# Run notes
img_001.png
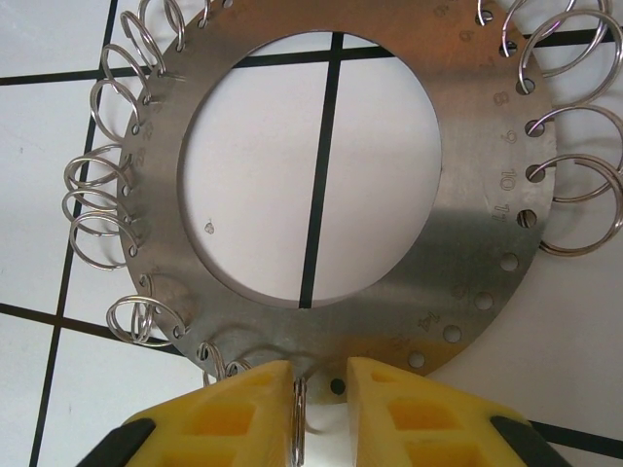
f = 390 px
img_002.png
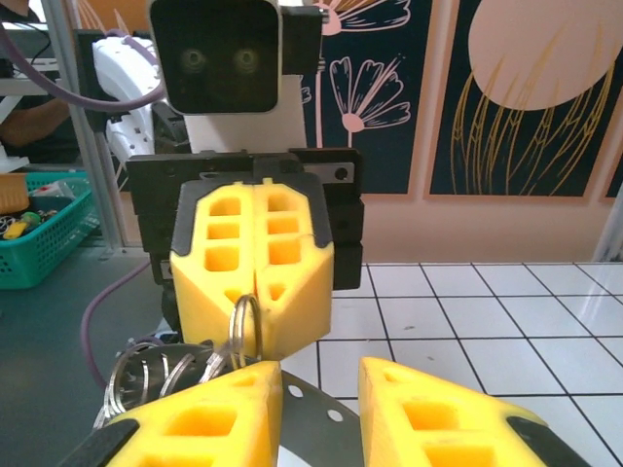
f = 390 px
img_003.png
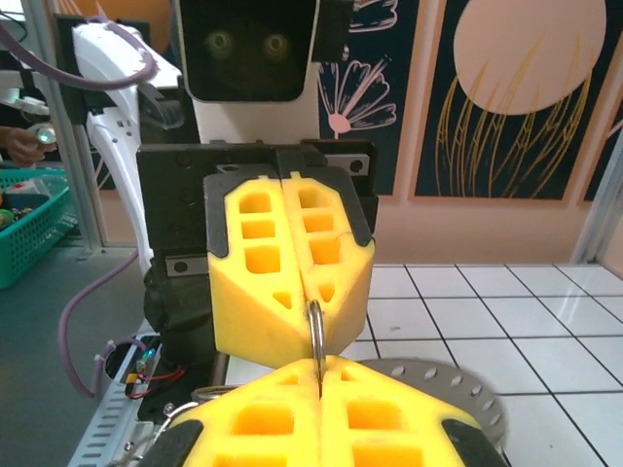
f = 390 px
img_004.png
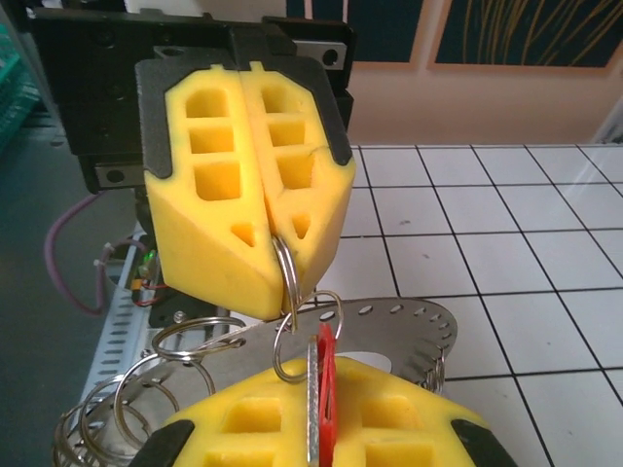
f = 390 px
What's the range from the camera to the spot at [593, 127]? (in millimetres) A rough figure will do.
749 millimeters.
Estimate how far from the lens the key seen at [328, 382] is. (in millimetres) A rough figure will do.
68 millimeters.
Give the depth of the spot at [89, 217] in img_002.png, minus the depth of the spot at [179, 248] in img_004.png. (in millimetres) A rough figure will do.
705 millimeters.
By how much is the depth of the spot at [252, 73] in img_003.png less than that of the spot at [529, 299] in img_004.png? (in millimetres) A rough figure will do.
328 millimeters.
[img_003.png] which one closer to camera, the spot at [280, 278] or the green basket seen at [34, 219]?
The spot at [280, 278].
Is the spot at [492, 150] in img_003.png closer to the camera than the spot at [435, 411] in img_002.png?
No.
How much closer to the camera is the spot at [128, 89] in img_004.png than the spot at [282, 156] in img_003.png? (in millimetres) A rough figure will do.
30 millimeters.
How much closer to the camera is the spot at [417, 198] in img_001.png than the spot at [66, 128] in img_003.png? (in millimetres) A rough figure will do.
533 millimeters.
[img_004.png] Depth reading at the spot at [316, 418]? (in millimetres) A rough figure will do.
62 millimeters.
